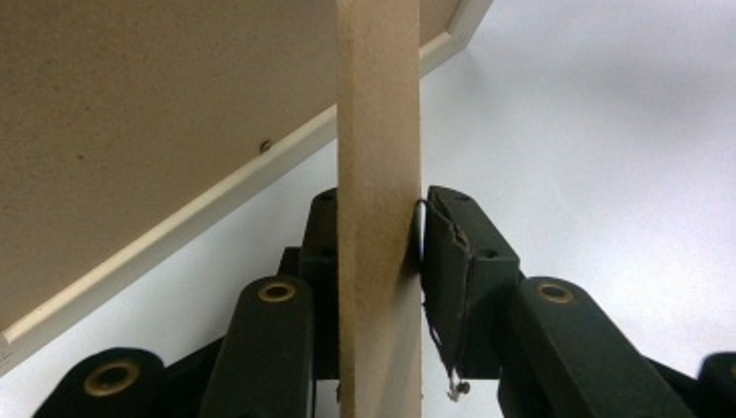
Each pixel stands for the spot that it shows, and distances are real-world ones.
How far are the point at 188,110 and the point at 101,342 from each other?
0.310 feet

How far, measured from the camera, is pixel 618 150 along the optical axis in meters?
0.200

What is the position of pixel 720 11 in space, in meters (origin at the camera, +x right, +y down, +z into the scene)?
(0.189, -0.106, 0.242)

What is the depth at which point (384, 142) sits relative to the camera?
0.253 ft

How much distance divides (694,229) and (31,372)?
0.262 m

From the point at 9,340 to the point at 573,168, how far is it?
22.9 centimetres

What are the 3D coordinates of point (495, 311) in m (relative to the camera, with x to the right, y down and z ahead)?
(0.023, 0.018, 0.079)

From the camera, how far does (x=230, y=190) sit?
0.174 metres

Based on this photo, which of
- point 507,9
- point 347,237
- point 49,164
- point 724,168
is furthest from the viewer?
point 507,9

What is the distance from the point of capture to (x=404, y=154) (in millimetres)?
88

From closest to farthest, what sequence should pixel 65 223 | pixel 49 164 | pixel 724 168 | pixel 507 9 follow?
1. pixel 49 164
2. pixel 65 223
3. pixel 724 168
4. pixel 507 9

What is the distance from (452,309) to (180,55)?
90mm

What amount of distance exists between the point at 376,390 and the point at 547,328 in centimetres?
2.9

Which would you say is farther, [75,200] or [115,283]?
[115,283]

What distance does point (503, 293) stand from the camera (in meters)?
0.078

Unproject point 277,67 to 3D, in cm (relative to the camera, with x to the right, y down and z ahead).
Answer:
(-3.0, -4.6, 14.2)

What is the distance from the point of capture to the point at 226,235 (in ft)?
0.578

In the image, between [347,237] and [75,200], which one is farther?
[75,200]

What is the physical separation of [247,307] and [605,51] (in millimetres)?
233

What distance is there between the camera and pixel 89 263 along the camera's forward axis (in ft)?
0.494

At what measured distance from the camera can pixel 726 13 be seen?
24.2 centimetres

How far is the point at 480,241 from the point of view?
8.2 cm

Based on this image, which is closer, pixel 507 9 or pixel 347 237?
pixel 347 237
